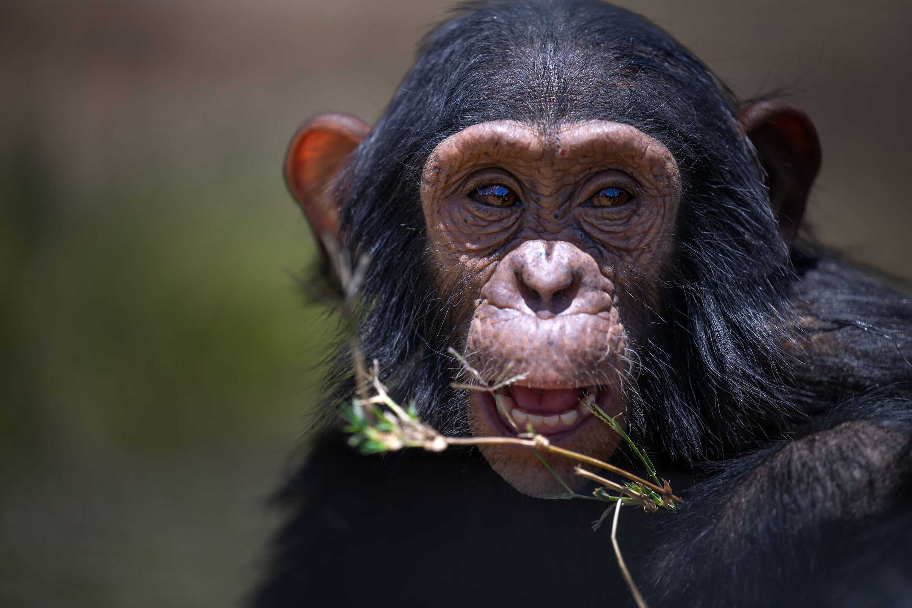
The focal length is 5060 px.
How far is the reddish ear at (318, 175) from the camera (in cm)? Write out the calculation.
Edges: (356, 117), (318, 244)
Actual size ~ 5.4 cm
Size in the image = sqrt((356 - 318)**2 + (244 - 117)**2) = 133 px
Depth = focal length * actual size / size in the image = 5060 * 5.4 / 133 = 205.4 cm
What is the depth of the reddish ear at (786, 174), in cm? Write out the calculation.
Edges: (740, 110), (791, 247)
Actual size ~ 6.0 cm
Size in the image = sqrt((791 - 740)**2 + (247 - 110)**2) = 146 px
Depth = focal length * actual size / size in the image = 5060 * 6.0 / 146 = 207.9 cm
